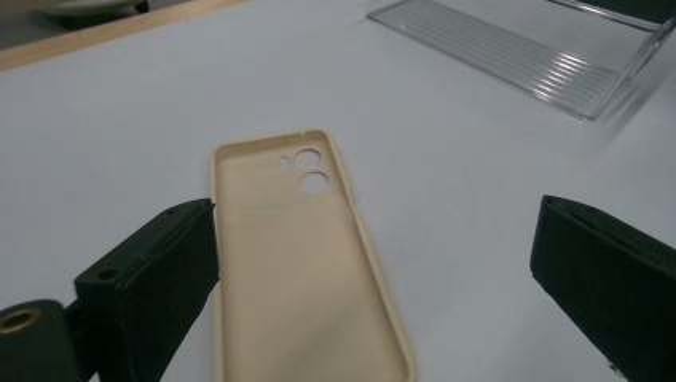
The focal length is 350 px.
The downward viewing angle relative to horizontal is 49°.
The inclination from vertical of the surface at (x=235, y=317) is 89°.
